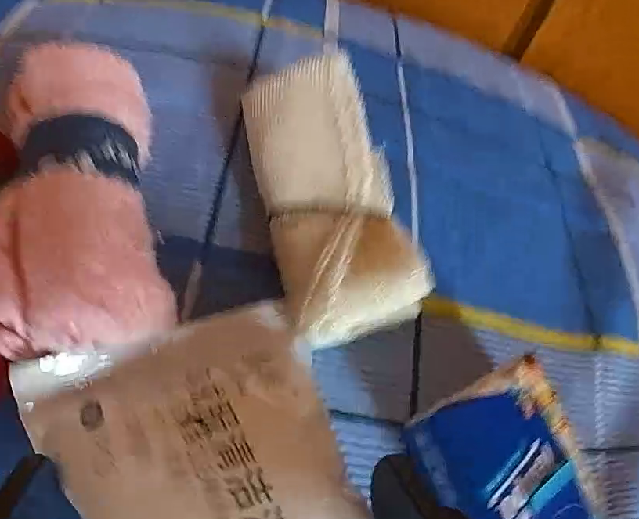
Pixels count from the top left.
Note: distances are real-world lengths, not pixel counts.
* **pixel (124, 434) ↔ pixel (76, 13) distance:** 9.0 inches
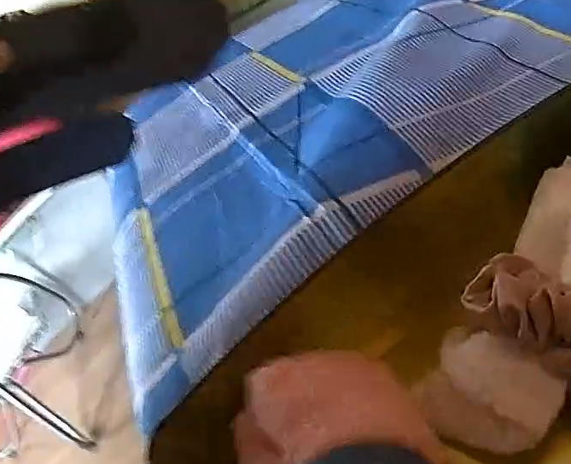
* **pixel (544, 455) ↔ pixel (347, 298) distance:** 3.2 inches
